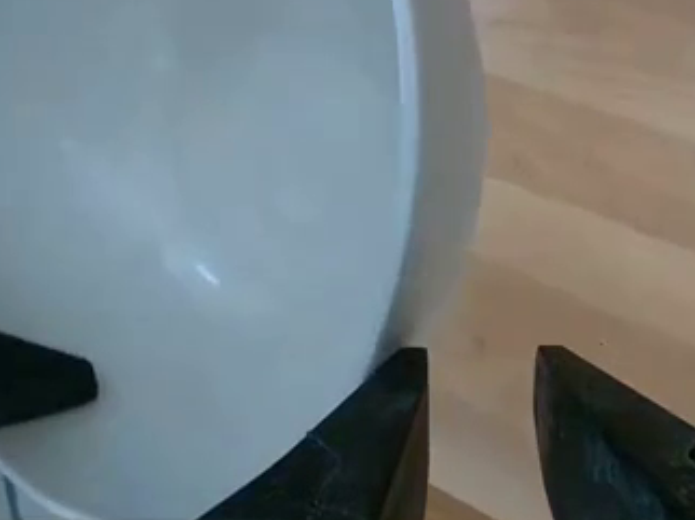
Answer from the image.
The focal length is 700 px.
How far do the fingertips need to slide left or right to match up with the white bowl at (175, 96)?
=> Left: 7.5 centimeters.
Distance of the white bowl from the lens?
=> Roughly 17.5 centimeters.
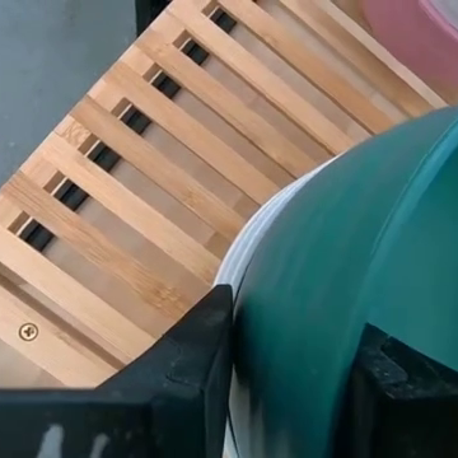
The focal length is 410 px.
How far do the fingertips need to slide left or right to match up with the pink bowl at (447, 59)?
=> Right: 9.6 centimeters.
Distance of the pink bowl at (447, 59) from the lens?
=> Roughly 19.9 centimeters.
